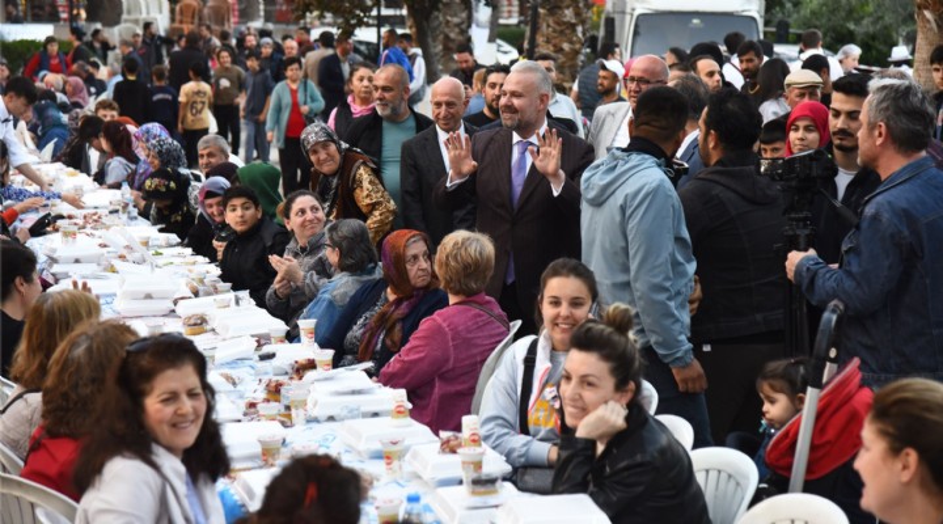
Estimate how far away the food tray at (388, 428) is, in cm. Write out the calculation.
Edge pixels: (342, 440), (433, 433)
Real size ≈ 31.8 cm
Apparent size = sqrt((433 - 342)^2 + (440 - 433)^2) = 91 px
Focal length ≈ 1340 px
Depth = focal length * real size / apparent size = 1340 * 31.8 / 91 = 468.3 cm
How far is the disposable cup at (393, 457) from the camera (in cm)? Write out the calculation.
Edge pixels: (392, 437), (396, 477)
Real size ≈ 13.4 cm
Apparent size = sqrt((396 - 392)^2 + (477 - 437)^2) = 40 px
Depth = focal length * real size / apparent size = 1340 * 13.4 / 40 = 448.9 cm
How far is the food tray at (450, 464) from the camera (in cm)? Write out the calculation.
Edge pixels: (407, 465), (510, 465)
Real size ≈ 32.6 cm
Apparent size = 510 - 407 = 103 px
Depth = focal length * real size / apparent size = 1340 * 32.6 / 103 = 424.1 cm
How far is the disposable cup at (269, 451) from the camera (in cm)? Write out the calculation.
Edge pixels: (271, 434), (271, 466)
Real size ≈ 10.8 cm
Apparent size = 466 - 434 = 32 px
Depth = focal length * real size / apparent size = 1340 * 10.8 / 32 = 452.3 cm
